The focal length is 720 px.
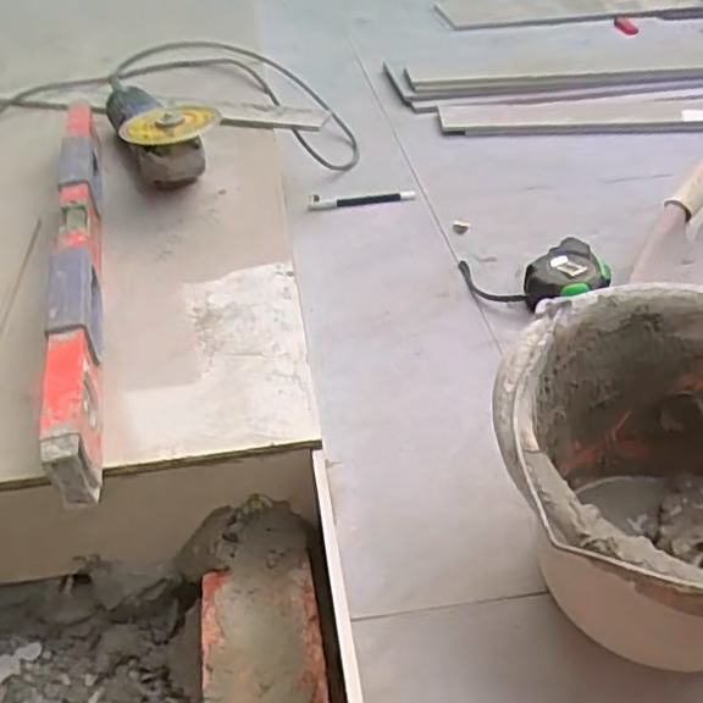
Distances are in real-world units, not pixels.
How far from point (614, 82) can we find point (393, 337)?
0.747m

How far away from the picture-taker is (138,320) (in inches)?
23.66

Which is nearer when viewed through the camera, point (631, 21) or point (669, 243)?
point (669, 243)

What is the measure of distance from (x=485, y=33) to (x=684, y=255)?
83.0 centimetres

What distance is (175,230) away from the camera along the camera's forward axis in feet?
2.296

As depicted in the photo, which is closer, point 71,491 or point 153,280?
point 71,491

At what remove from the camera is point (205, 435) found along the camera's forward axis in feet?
1.648

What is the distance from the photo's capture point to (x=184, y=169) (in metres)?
0.717

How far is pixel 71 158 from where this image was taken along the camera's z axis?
0.730 metres

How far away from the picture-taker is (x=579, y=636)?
485mm

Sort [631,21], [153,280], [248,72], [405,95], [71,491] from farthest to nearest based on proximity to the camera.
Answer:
1. [631,21]
2. [405,95]
3. [248,72]
4. [153,280]
5. [71,491]

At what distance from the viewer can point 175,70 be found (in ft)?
3.131

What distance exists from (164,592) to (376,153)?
67.5 cm

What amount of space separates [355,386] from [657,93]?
0.843m

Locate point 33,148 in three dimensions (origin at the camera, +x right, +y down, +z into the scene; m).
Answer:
(-0.409, -0.261, 0.932)

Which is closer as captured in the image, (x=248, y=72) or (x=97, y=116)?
(x=97, y=116)

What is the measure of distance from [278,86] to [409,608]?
0.771 m

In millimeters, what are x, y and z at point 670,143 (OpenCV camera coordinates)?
(462, -301, 1049)

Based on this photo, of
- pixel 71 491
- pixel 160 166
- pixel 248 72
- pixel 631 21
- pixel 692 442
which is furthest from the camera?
pixel 631 21

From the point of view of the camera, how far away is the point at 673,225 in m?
0.769

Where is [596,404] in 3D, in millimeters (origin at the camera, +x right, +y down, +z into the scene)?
(181, 39, 537)

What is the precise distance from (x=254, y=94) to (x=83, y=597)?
0.654 meters

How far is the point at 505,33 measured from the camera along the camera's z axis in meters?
1.584
